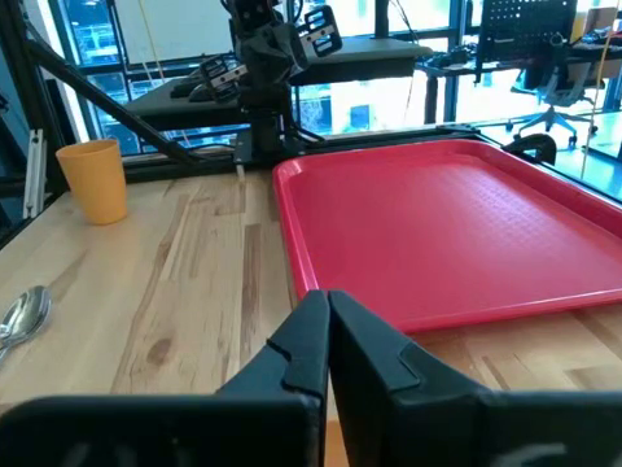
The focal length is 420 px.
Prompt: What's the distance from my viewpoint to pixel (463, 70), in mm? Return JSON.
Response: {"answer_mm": 2294}

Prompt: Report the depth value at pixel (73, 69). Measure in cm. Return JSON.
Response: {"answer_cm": 62.2}

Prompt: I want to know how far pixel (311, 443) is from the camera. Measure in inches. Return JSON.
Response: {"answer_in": 1.4}

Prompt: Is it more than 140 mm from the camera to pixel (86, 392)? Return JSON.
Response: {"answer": true}

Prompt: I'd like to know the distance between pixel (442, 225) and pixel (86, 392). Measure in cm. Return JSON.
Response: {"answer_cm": 39.3}

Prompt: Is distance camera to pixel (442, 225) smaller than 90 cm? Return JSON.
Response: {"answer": true}

